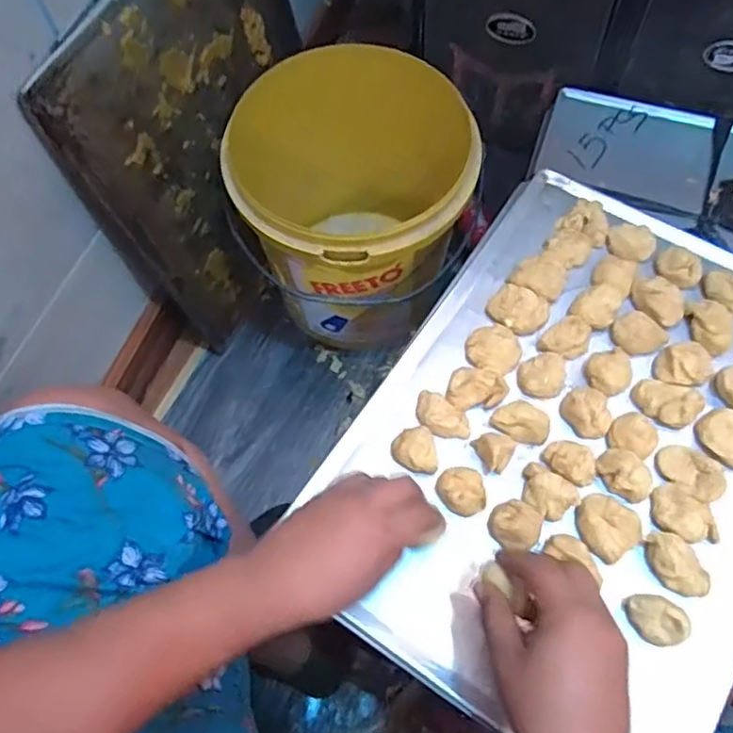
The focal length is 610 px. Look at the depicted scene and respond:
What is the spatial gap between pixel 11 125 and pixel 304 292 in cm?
34.4

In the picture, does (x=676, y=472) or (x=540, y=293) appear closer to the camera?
(x=676, y=472)

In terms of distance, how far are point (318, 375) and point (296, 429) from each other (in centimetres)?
8.5

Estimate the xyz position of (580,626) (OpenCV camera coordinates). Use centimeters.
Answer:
(12.4, 15.0, 35.2)

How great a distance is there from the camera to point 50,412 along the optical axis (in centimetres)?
44.3

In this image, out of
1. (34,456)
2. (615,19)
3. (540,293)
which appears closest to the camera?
(34,456)

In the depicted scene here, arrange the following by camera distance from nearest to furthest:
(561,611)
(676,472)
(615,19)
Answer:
1. (561,611)
2. (676,472)
3. (615,19)

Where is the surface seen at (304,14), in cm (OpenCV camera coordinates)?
(-10.2, -58.0, 102.3)

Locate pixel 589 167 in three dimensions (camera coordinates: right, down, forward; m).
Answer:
(0.300, -0.268, 0.829)

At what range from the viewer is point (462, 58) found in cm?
90.8

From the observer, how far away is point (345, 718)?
707mm

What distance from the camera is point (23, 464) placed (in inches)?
16.73

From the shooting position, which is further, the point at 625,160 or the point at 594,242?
the point at 625,160

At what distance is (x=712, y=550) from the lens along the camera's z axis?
462 mm

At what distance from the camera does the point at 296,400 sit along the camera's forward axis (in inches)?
34.94

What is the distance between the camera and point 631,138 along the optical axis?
84.2 cm

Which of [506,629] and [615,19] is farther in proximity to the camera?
[615,19]

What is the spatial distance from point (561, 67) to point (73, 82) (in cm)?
64.3

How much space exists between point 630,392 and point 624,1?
1.806 ft

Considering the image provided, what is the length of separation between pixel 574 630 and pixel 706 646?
0.480 feet

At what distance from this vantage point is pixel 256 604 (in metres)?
0.361

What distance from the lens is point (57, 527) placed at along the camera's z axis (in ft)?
1.338

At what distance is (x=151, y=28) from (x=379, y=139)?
322 millimetres
